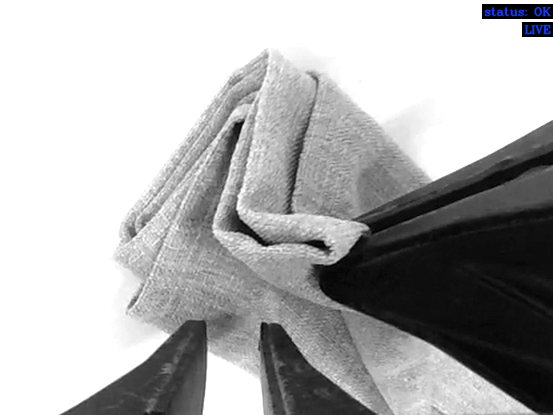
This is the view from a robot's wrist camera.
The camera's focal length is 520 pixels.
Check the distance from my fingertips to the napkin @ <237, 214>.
~35 millimetres.
